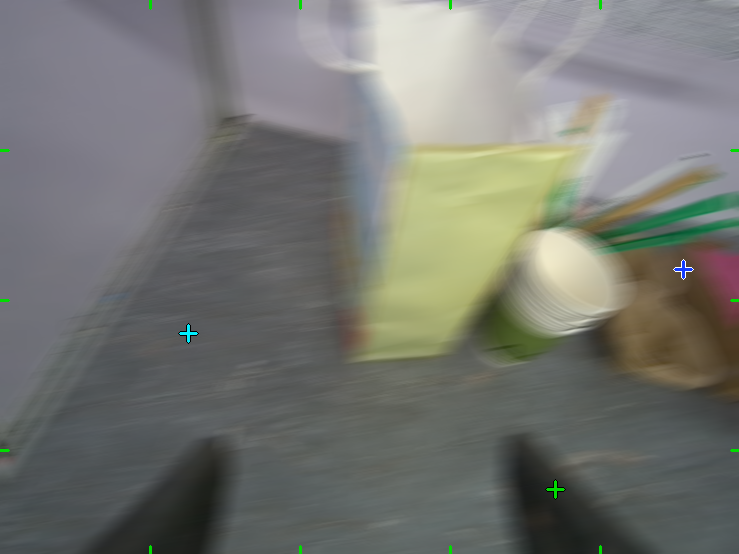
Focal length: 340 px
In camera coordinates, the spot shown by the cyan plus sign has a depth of 38.2 centimetres.
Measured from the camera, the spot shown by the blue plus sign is 51.5 centimetres away.
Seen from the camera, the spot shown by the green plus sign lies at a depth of 7.6 centimetres.
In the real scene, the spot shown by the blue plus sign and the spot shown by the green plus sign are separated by 60.8 centimetres, point to point.
